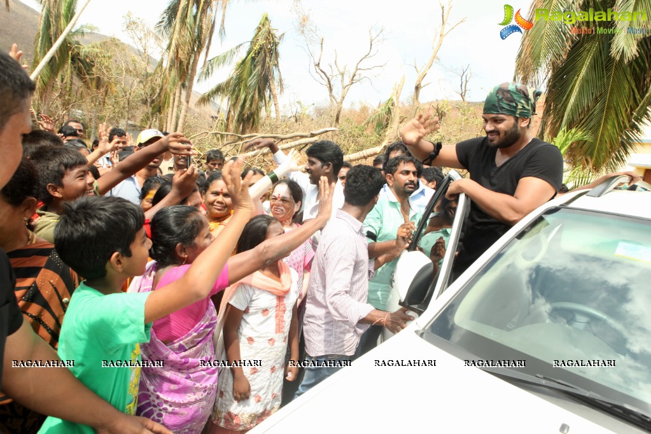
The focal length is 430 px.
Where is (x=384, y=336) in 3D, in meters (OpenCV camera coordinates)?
(0.37, 0.76, 2.72)

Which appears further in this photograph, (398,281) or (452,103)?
(452,103)

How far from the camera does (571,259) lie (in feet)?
6.07

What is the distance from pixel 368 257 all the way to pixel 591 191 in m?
1.41

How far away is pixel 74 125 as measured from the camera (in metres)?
6.62

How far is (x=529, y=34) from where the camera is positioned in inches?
356

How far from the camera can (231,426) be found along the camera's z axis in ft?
7.93

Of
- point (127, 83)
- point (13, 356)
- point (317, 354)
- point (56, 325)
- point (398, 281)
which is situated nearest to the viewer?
point (13, 356)

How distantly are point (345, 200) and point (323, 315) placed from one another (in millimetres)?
742

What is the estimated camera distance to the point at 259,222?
2.70m

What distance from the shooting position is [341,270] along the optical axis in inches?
96.8

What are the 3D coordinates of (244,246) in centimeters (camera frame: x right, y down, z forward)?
(-51, 19, 273)

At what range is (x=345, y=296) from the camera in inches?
94.8

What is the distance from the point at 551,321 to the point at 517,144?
1226 mm

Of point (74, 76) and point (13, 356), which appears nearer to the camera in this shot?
point (13, 356)

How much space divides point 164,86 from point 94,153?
46.3ft

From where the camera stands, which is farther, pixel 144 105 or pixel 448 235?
pixel 144 105

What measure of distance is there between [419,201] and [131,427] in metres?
3.43

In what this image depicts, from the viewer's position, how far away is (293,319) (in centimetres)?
285

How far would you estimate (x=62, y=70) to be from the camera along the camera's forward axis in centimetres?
2270

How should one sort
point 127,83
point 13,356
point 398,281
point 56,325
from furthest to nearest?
point 127,83, point 398,281, point 56,325, point 13,356

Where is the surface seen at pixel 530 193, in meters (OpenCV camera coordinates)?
(1.10, -0.12, 2.30)

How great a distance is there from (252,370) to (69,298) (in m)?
1.07
